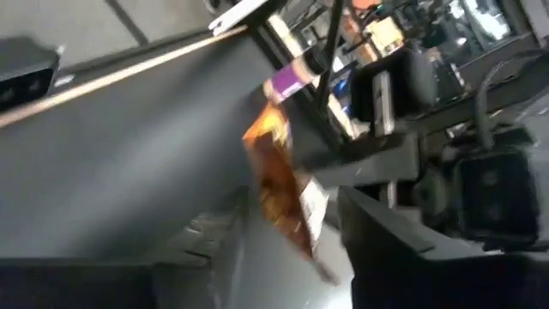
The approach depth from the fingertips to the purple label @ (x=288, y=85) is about 0.384m.
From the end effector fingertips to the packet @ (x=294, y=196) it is 0.003m.
